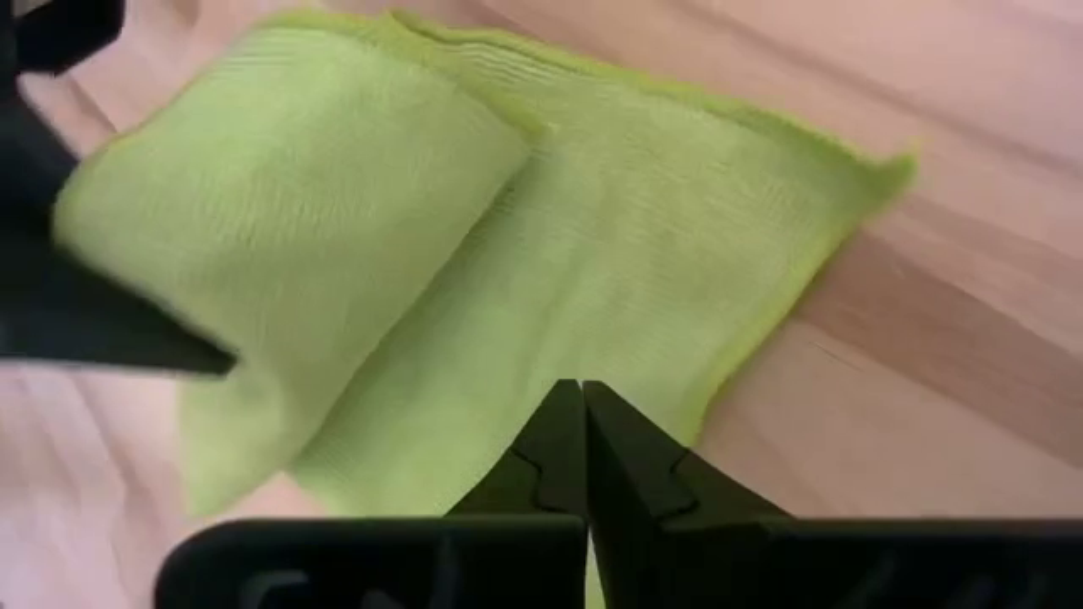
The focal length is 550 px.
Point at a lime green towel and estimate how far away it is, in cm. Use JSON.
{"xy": [457, 219], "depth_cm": 13.7}
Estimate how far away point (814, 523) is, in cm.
3.6
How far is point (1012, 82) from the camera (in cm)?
10.4
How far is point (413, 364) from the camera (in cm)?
16.6
